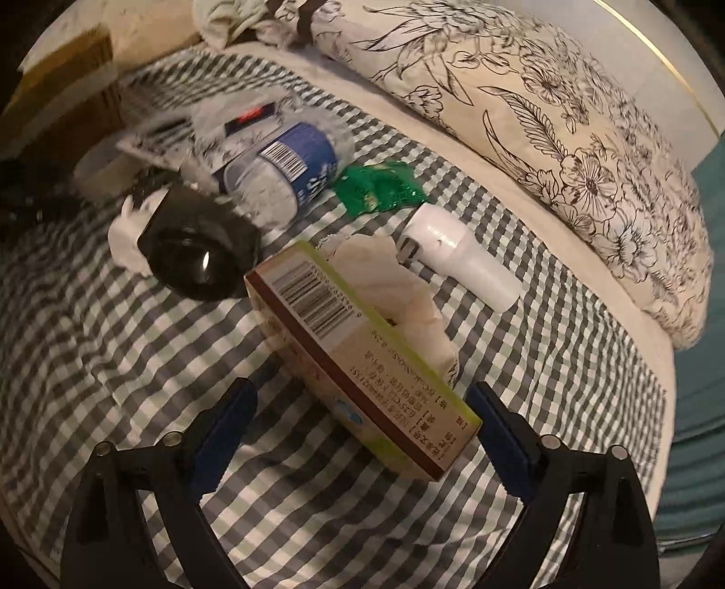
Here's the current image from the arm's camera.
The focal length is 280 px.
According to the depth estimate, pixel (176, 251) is 5 inches from the camera.
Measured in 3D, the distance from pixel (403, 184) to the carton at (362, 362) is 7 inches.
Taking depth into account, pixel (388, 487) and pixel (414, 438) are 3 inches apart.
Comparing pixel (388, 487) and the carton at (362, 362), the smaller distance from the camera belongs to the carton at (362, 362).
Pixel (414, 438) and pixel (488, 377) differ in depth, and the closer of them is pixel (414, 438).
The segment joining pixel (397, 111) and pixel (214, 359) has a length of 14 inches.
